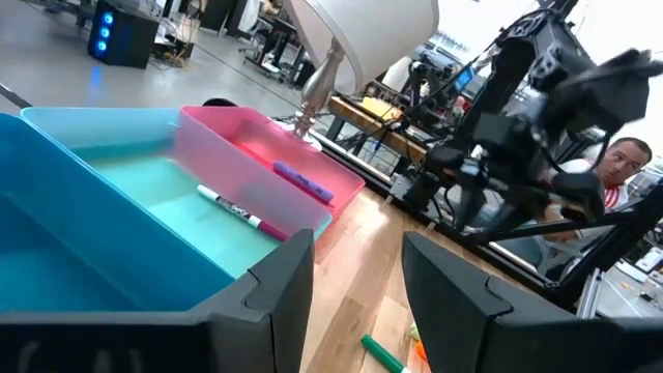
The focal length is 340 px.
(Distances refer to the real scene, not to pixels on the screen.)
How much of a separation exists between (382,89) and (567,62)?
230.8 centimetres

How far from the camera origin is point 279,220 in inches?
16.31

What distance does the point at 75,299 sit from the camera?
23.2 centimetres

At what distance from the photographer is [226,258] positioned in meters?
0.344

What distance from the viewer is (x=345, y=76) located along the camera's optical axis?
0.654 m

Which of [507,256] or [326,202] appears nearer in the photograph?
[326,202]

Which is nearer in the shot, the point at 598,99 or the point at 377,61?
the point at 598,99

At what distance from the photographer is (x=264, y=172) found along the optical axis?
1.345 feet

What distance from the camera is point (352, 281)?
0.419 m

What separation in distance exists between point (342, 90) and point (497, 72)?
0.300m

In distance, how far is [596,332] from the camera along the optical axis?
39 mm

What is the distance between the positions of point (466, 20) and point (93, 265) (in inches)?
169.75

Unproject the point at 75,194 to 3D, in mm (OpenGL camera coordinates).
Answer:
(-197, -4, -254)

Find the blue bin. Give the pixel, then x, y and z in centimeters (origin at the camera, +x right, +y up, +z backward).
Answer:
[62,217], at (-21.4, -2.2, -26.2)

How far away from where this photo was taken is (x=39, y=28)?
293.5 cm

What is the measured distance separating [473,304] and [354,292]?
0.352 meters

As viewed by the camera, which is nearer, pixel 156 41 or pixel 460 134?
pixel 460 134

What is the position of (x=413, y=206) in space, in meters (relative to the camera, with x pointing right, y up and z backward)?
(0.178, -0.038, -0.743)
